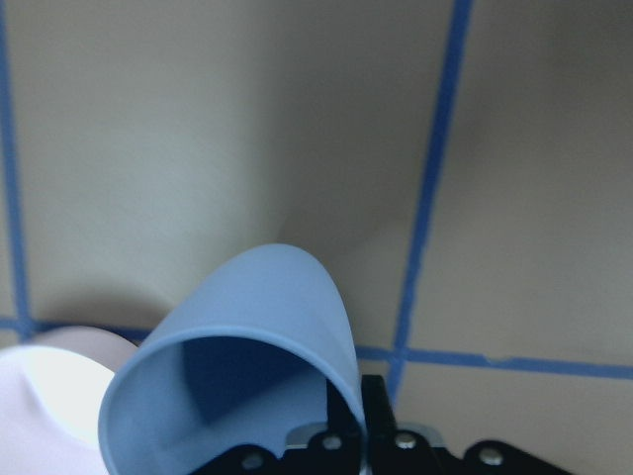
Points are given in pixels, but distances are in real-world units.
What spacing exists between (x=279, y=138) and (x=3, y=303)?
0.690ft

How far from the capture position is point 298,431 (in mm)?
124

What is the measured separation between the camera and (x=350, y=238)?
10.59 inches

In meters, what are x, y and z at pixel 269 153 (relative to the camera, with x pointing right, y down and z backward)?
(-0.030, -0.045, -0.253)

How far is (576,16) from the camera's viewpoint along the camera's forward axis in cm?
22.1

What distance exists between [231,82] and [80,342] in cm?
18.7

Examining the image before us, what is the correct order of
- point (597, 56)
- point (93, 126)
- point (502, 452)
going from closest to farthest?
1. point (502, 452)
2. point (597, 56)
3. point (93, 126)

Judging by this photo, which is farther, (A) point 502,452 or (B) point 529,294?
(B) point 529,294

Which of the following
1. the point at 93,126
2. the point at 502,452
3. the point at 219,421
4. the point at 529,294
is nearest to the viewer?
the point at 502,452

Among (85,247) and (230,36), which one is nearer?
(230,36)

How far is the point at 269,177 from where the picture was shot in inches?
10.15

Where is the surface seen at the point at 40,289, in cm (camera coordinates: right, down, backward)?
(-17.9, 3.3, -29.0)

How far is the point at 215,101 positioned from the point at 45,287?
0.163 m

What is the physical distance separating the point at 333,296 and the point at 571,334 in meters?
0.175

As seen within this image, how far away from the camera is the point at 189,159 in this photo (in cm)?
25.6

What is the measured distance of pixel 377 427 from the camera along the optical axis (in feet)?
0.412

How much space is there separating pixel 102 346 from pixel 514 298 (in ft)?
0.841

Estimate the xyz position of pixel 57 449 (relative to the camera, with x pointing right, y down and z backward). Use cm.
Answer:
(-18.5, 14.8, -31.9)

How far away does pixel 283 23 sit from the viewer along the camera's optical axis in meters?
0.228

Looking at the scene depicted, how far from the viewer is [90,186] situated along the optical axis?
26.4 centimetres

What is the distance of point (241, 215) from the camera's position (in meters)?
0.267

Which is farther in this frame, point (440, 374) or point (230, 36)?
point (440, 374)

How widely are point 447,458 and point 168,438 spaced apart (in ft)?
0.341
